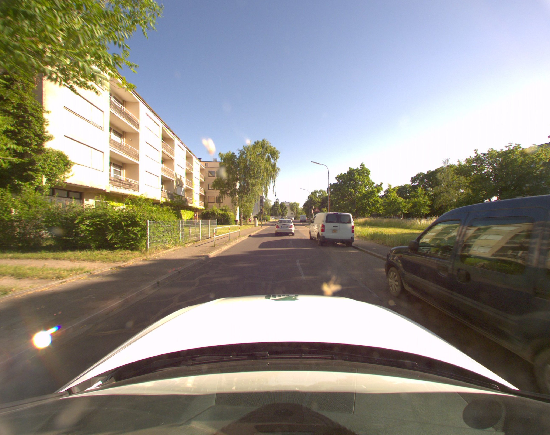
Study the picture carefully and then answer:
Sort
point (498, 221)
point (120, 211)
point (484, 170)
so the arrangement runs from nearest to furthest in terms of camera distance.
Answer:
point (498, 221)
point (120, 211)
point (484, 170)

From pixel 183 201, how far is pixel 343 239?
26.2 m

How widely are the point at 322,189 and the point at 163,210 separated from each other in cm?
7127

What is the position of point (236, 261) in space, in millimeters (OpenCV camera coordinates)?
(-1537, 1606, 7396)

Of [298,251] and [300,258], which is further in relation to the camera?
[298,251]

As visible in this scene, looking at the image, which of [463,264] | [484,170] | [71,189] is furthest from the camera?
[484,170]

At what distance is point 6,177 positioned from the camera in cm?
974

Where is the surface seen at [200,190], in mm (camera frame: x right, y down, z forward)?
(-15415, -4937, 40342)

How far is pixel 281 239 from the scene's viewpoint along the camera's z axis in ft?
48.2

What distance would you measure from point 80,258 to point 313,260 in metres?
7.83

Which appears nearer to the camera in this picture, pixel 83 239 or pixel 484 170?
pixel 83 239

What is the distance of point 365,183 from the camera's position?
45.9m

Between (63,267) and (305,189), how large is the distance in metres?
48.9

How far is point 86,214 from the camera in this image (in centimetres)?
759

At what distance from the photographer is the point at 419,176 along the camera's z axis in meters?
64.7

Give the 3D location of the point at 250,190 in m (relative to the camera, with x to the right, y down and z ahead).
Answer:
(-4.27, -3.81, 30.42)

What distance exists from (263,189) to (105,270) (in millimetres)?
28293

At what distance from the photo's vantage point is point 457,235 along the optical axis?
8.44 ft

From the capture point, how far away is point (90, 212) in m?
7.61

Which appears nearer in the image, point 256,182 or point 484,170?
point 256,182

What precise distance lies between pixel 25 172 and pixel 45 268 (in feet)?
27.2

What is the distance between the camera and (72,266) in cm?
601

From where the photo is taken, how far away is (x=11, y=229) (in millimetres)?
7540
